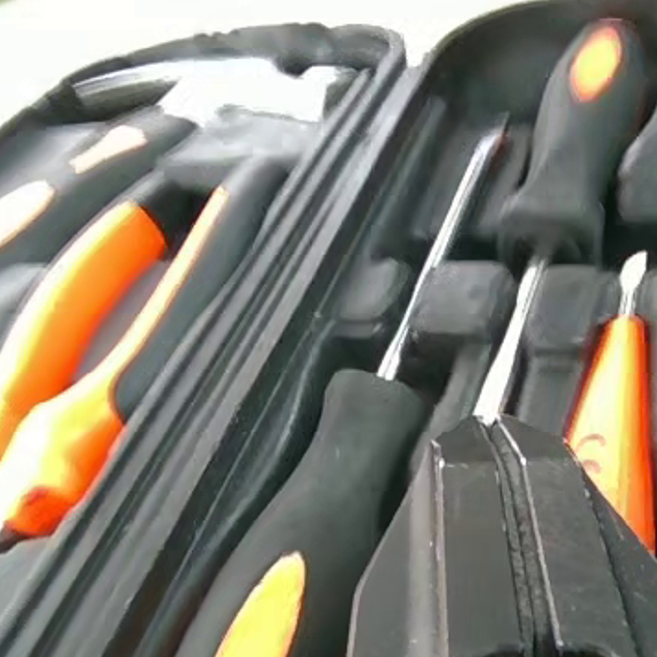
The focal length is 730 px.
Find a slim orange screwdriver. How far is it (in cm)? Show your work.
Location: (608, 438)
Edge pixels: (577, 405), (649, 403)
Apparent span = sqrt((649 - 577)**2 + (405 - 403)**2) = 72 px
Actual span ~ 1.1 cm
Distance from the camera = focal length * actual span / apparent span = 730 * 1.1 / 72 = 11.2 cm
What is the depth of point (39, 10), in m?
0.451
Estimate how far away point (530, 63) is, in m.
0.204
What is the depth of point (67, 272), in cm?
16.8
